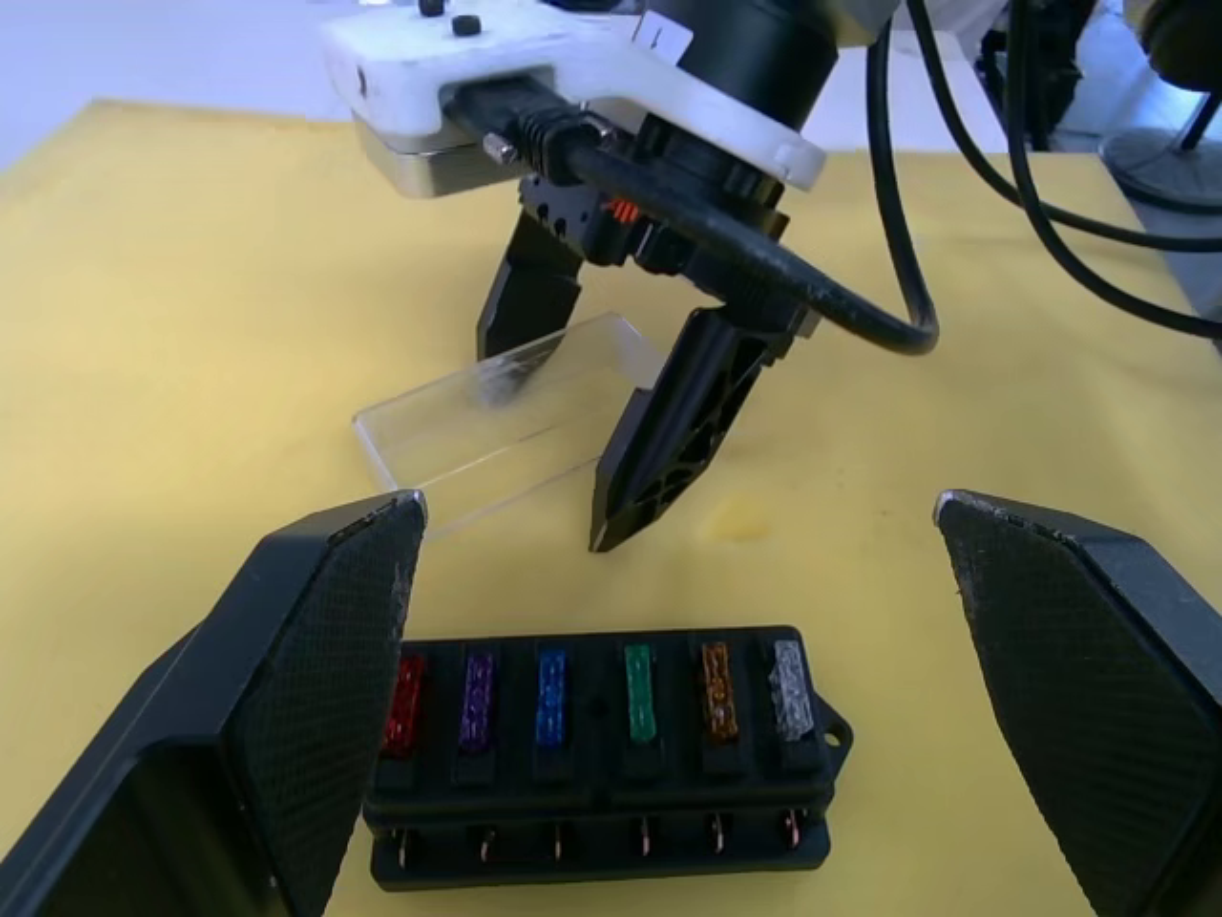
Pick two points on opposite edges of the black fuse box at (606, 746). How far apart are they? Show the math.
Actual size: about 4.9 cm
Endpoints: (600, 632), (613, 875)
Size in the image = sqrt((613 - 600)^2 + (875 - 632)^2) = 243 px
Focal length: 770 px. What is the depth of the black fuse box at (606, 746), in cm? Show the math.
Depth = focal length * actual size / size in the image = 770 * 4.9 / 243 = 15.5 cm
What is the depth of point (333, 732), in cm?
7.2
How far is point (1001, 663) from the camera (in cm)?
8.8
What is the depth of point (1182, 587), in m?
0.069
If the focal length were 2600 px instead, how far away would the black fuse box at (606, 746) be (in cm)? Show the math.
Depth = focal length * actual size / size in the image = 2600 * 4.9 / 243 = 52.4 cm
